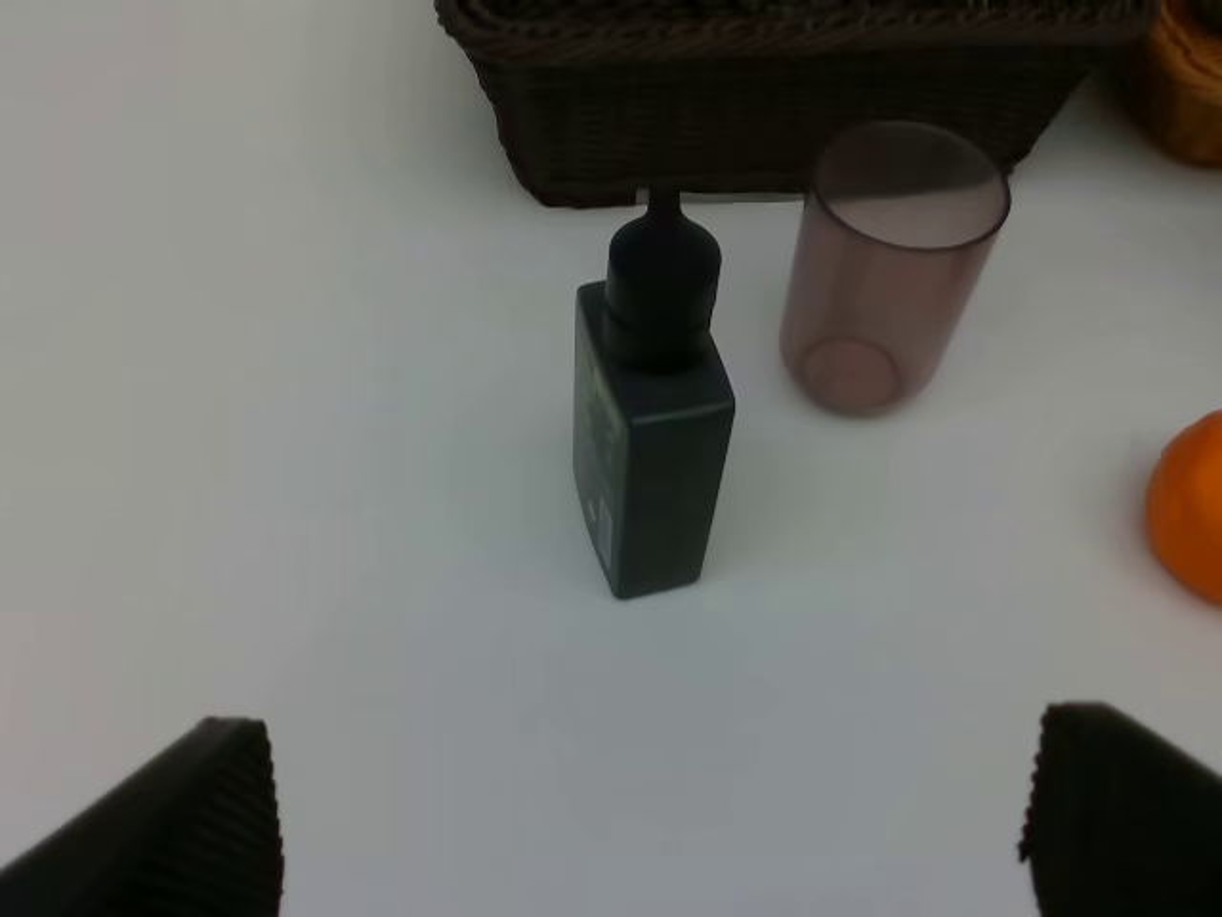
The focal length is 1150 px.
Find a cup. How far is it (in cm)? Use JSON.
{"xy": [888, 266], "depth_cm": 39.0}
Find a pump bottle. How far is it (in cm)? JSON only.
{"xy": [650, 430], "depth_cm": 33.5}
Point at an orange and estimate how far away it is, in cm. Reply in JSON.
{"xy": [1192, 505], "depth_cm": 40.1}
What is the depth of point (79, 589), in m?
0.403
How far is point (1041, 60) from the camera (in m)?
0.474
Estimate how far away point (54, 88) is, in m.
0.564
